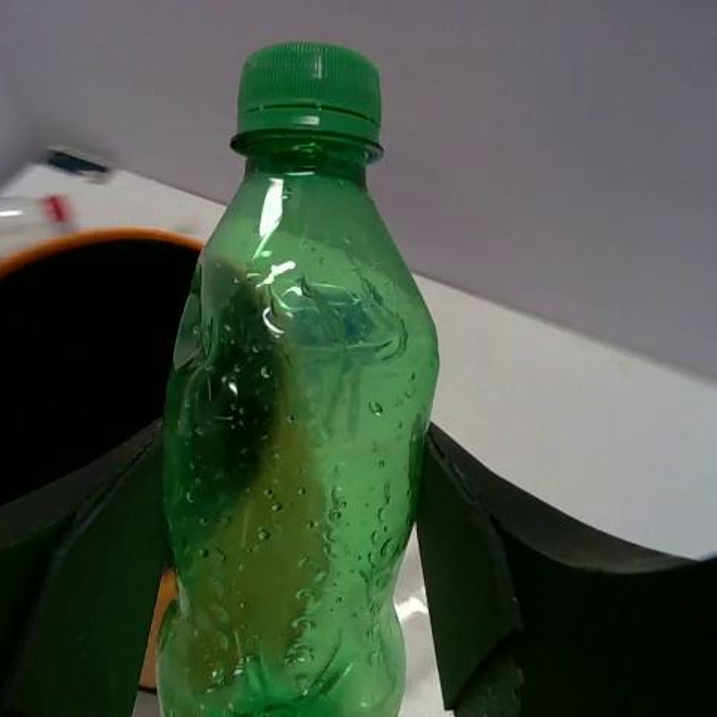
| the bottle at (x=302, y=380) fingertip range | 4.7 centimetres |
